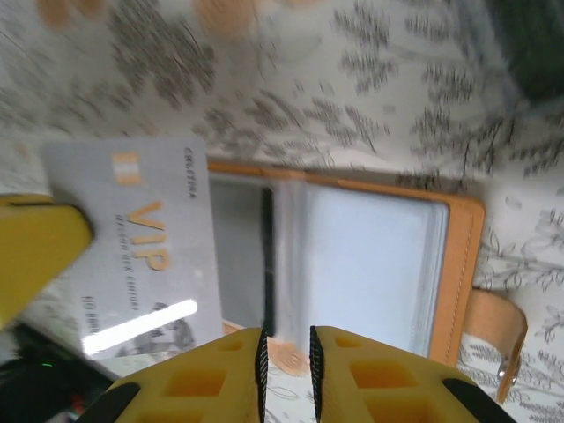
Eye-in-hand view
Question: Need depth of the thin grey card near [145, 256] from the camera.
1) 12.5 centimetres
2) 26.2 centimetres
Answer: 1

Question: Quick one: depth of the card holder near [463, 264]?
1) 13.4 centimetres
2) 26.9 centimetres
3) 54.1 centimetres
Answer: 1

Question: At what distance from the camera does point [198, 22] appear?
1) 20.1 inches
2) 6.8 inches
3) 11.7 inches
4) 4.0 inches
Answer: 2

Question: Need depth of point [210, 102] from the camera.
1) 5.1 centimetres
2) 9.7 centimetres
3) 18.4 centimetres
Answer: 3

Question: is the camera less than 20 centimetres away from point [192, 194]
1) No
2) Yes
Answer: 2

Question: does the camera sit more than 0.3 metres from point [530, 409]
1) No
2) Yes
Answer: 1

